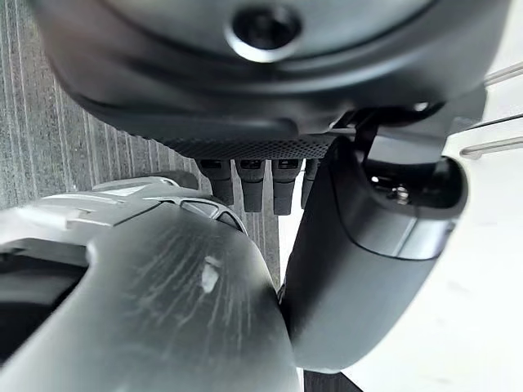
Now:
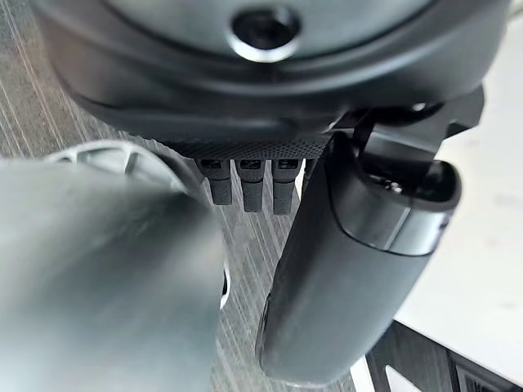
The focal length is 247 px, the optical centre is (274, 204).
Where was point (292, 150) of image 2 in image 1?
on the gripper
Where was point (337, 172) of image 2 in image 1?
on the gripper
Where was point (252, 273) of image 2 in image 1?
hidden
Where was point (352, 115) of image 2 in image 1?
on the gripper
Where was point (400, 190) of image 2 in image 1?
on the gripper
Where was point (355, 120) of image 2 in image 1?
on the gripper
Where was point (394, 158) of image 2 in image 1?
on the gripper
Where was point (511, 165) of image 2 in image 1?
[462, 250]
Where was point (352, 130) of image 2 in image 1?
on the gripper
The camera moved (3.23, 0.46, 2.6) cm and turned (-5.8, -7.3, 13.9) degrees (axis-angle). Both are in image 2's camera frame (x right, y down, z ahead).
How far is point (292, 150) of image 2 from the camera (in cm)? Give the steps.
Same point in image 1: it moves with the camera, so can't triangulate
Estimated depth ≈ 9.7 cm
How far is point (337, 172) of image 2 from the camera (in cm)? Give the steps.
Same point in image 1: it moves with the camera, so can't triangulate
Estimated depth ≈ 6.3 cm
